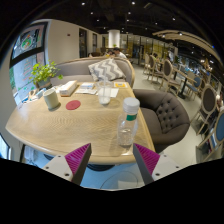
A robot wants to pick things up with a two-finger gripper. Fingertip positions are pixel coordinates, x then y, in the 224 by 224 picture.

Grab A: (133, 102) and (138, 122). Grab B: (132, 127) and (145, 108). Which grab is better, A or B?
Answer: A

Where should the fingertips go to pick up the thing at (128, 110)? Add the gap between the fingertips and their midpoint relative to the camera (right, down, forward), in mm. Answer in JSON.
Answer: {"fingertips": [[118, 110], [141, 115]], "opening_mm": 61, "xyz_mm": [44, 3, 219]}

